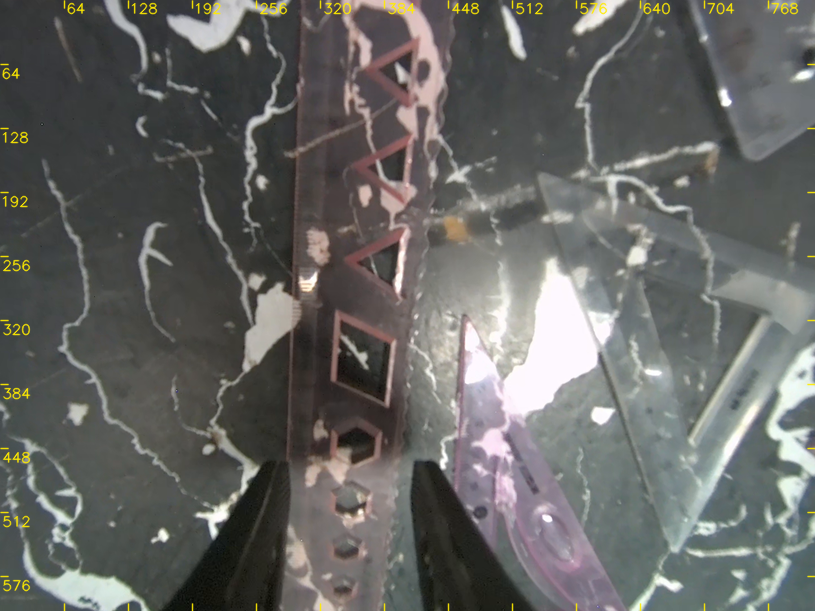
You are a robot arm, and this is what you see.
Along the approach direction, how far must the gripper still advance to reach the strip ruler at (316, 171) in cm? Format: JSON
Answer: {"estimate_cm": 2.1}
